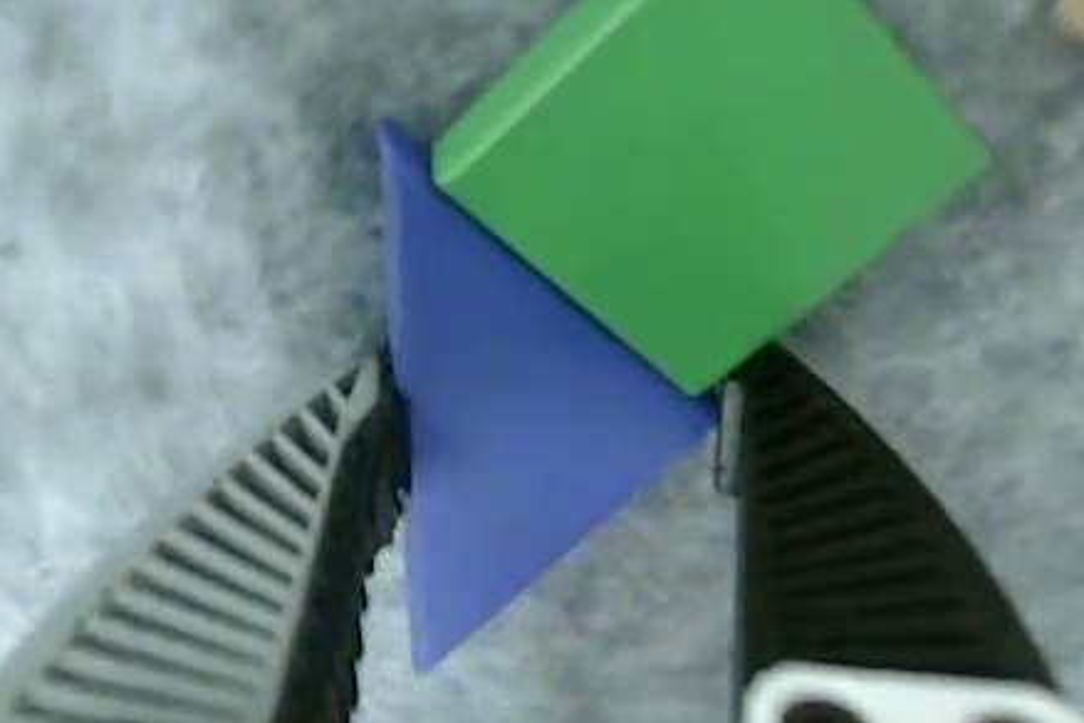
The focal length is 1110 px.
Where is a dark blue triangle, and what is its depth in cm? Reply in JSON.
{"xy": [508, 412], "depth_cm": 11.0}
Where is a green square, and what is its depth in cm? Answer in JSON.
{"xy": [709, 162], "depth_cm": 9.5}
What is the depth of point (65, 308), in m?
0.111
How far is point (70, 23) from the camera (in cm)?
9.6
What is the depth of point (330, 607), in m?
0.092
